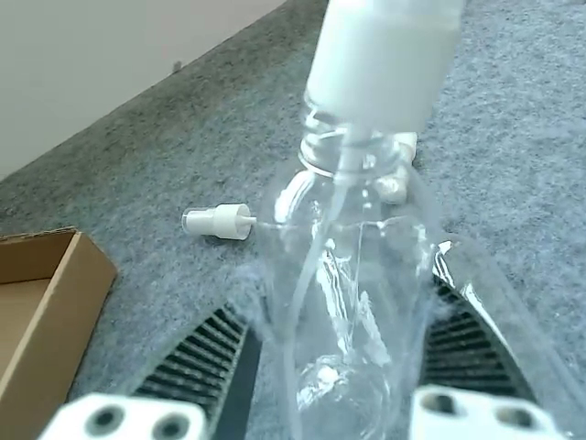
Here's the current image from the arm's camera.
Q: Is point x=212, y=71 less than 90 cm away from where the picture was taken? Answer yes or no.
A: Yes
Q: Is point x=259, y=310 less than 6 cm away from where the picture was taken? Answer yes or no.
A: No
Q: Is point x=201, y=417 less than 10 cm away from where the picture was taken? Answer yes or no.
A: Yes
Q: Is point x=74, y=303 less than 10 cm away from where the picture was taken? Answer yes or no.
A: No
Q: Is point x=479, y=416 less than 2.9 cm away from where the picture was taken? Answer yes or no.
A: No
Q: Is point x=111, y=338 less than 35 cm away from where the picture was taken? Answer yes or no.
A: Yes
